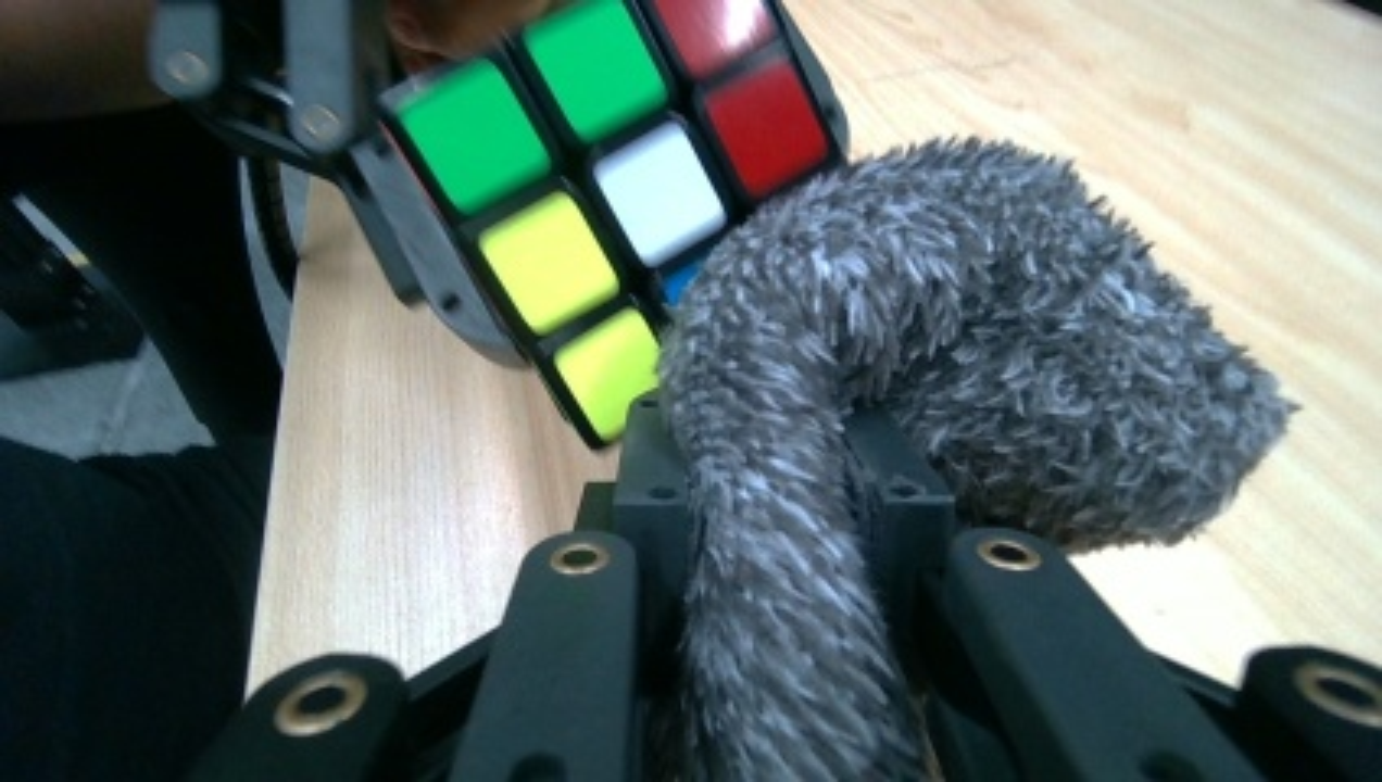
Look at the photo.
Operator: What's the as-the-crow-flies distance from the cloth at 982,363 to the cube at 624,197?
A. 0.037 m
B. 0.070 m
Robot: B
